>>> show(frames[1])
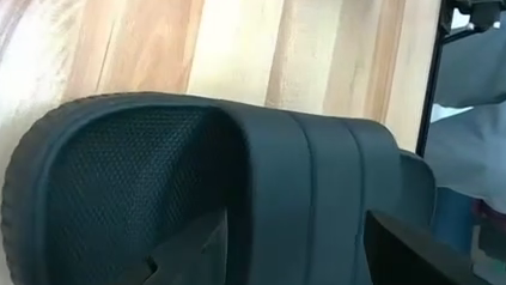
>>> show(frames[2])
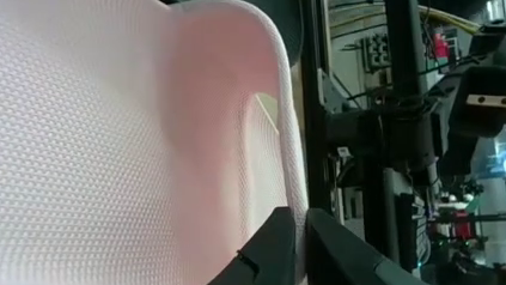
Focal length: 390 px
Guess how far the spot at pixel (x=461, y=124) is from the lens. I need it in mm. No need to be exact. 347
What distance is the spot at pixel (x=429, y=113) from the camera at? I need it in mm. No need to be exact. 428
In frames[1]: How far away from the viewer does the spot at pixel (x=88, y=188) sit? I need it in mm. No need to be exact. 108
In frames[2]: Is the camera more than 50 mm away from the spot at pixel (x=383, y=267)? Yes.
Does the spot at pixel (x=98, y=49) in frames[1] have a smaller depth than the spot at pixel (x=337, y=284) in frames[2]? No.
